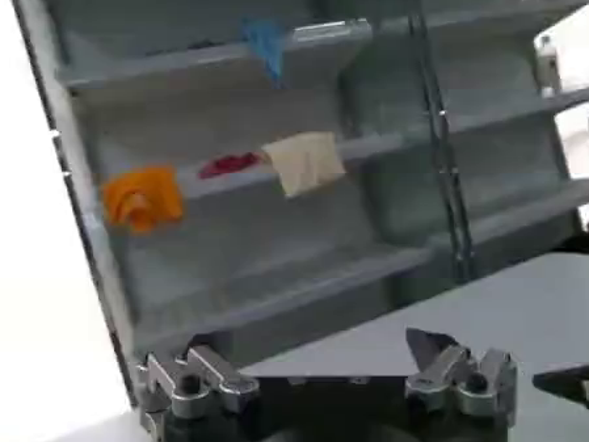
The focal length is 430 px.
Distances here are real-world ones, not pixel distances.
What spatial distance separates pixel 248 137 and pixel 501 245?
44.65 inches

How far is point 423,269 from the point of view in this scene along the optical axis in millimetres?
1492

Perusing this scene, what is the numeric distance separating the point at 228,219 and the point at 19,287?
80.3 centimetres

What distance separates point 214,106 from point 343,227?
2.116 ft

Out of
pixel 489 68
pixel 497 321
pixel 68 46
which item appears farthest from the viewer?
pixel 489 68

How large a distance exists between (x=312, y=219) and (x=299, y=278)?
323 mm

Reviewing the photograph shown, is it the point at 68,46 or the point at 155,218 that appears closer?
the point at 155,218

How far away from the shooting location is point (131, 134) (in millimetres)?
1469

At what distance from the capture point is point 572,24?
2.06m

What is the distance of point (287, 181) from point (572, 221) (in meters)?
1.47

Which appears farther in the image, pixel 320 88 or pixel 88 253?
pixel 320 88

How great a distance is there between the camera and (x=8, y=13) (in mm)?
1505

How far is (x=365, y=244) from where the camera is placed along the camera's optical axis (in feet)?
5.25

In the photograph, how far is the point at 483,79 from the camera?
71.75 inches

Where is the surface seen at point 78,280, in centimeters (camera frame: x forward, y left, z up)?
(158.2, 79.8, -21.8)

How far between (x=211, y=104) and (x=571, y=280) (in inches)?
49.25

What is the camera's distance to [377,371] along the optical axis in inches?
20.08

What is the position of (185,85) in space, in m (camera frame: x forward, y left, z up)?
(1.372, 0.344, 0.426)

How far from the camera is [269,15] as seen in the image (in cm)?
162.6

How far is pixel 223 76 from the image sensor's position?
1386 mm

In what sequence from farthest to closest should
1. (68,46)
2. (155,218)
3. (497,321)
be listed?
(68,46), (155,218), (497,321)

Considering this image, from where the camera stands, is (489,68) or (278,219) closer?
(278,219)

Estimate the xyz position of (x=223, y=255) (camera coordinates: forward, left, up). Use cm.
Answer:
(151.9, 24.9, -12.0)
